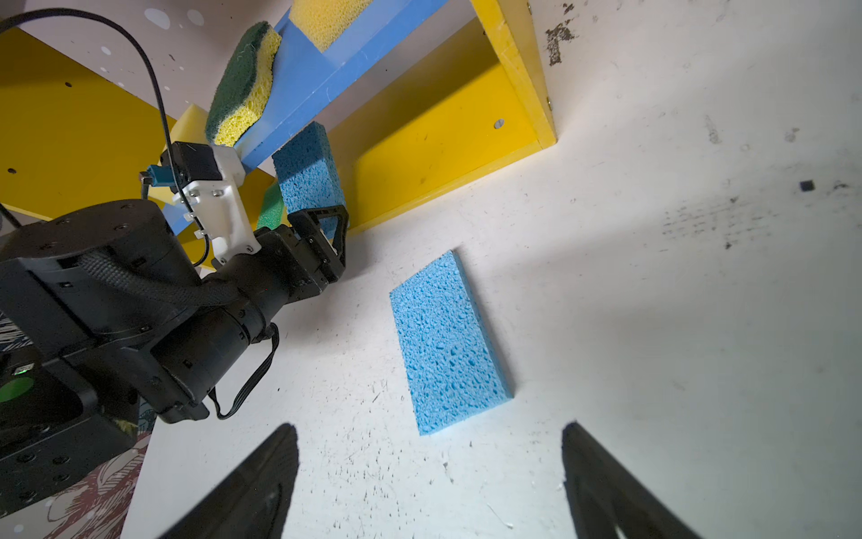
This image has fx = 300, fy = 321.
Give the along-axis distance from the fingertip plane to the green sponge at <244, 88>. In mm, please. approx. 231 millimeters
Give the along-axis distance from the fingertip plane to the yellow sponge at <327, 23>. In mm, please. approx. 181 millimeters
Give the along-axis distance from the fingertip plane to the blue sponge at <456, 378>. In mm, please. approx. 100 millimeters
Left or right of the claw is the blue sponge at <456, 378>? right
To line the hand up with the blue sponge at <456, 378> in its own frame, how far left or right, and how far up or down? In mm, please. 21 millimeters to the right, 81 millimeters down
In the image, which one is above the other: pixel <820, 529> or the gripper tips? the gripper tips
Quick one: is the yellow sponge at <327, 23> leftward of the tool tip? yes
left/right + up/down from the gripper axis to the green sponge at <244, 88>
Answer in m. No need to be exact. 0.15 meters to the left, 0.10 meters up
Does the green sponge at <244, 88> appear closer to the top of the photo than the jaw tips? yes
